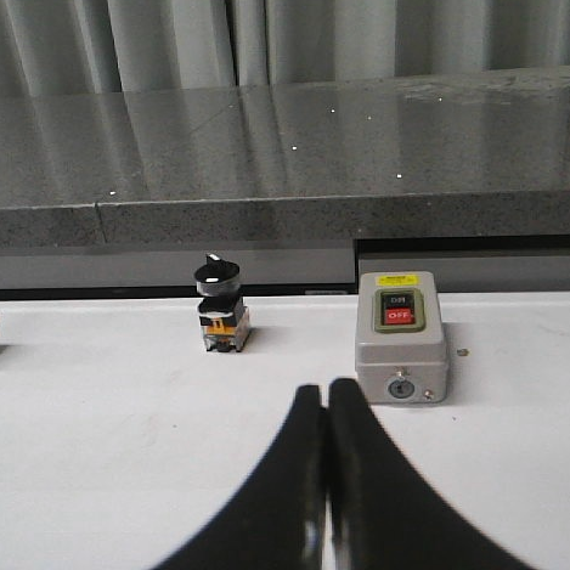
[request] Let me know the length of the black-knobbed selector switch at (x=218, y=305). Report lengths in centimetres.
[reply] 7.7 cm.
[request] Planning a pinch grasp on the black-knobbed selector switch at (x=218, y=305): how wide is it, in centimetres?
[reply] 3.3 cm.
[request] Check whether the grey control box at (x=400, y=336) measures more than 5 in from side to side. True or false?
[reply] False.
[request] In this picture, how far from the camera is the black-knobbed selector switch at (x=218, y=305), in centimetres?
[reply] 45.1 cm.
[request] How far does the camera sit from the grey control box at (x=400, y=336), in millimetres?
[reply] 383 mm.
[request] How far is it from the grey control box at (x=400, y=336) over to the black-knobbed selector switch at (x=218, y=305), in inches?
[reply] 5.8 in.
